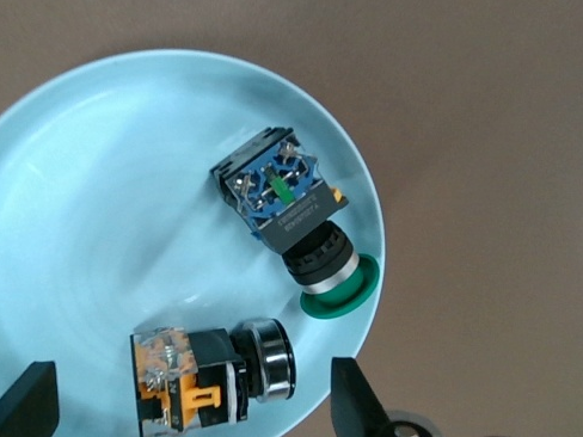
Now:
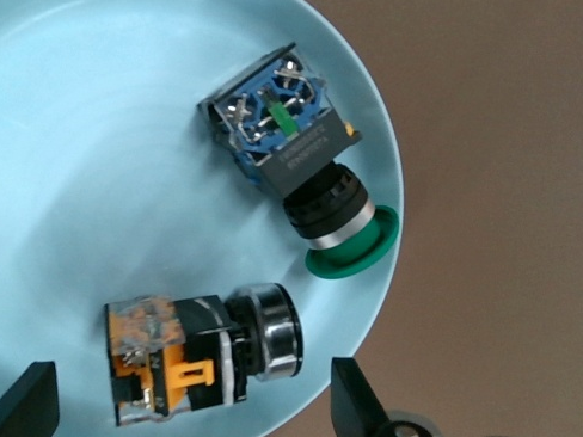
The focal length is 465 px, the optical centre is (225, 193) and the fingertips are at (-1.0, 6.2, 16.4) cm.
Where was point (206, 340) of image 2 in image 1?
[214, 370]
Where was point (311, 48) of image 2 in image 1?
[307, 125]
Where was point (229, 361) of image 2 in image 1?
[234, 387]
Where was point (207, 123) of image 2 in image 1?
[218, 187]
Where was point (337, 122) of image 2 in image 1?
[327, 191]
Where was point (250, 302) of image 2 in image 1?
[252, 336]
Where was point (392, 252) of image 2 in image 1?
[374, 295]
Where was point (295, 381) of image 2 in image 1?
[289, 402]
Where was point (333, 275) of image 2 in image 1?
[323, 316]
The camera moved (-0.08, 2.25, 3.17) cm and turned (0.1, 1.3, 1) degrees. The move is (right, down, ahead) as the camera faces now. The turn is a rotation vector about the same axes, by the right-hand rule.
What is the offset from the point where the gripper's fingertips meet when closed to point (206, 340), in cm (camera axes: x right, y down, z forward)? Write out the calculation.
Match in image 1: (214, 370)
Lens distortion: small
Corrected for the turn = (214, 370) rotated by (-0.1, -1.3, -1) degrees = (207, 371)
Parallax in y = 371 - 340 = 31 px
Pixels from centre = 371 - 193 = 178 px
Depth = (focal length * move down - pixels from centre * move ahead) / parallax = (465 * 2.25 - 178 * 3.17) / 31 = (1046.25 - 564.26) / 31 = 481.99 / 31 = 15.5 cm
Right of the camera = (x - centre x) * depth / focal length = (206 - 225) * 15.5 / 465 = -0.6 cm
Down from the camera = (y - centre y) * depth / focal length = (340 - 193) * 15.5 / 465 = 4.9 cm
From the fingertips = (right, down, depth) - fingertips = (-0.6, 4.9, 15.5) - (-1.0, 6.2, 16.4) = (0.4, -1.3, -0.9) cm
Between the fingers? maybe
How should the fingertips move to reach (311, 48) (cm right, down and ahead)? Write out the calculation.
Match in image 1: (307, 125)
Lens distortion: small
Corrected for the turn = (307, 125) rotated by (-0.1, -1.3, -1) degrees = (295, 125)
Parallax in y = 125 - 48 = 77 px
Pixels from centre = 125 - 193 = -68 px
Depth = (focal length * move down - pixels from centre * move ahead) / parallax = (465 * 2.25 - (-68) * 3.17) / 77 = (1046.25 - (-215.56)) / 77 = 1261.81 / 77 = 16.4 cm
Right of the camera = (x - centre x) * depth / focal length = (311 - 225) * 16.4 / 465 = 3.0 cm
Down from the camera = (y - centre y) * depth / focal length = (48 - 193) * 16.4 / 465 = -5.1 cm
From the fingertips = (right, down, depth) - fingertips = (3.0, -5.1, 16.4) - (-1.0, 6.2, 16.4) = (4.0, -11.3, 0.0) cm
Between the fingers? no
